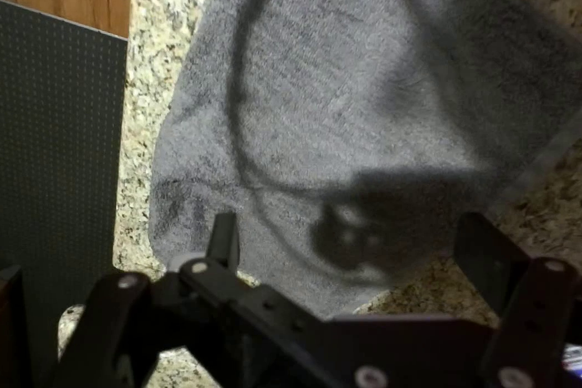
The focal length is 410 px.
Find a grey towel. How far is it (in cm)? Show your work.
Location: (337, 100)
Edge pixels: (155, 152), (563, 152)
Size in the image = 563 - 155 = 408 px
Physical size ≈ 38.1 cm
Depth = focal length · physical size / size in the image = 410 · 38.1 / 408 = 38.3 cm
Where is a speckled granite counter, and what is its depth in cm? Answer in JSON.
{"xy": [143, 116], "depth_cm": 40.7}
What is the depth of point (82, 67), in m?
1.29
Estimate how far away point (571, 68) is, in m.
0.32
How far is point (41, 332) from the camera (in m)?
2.06
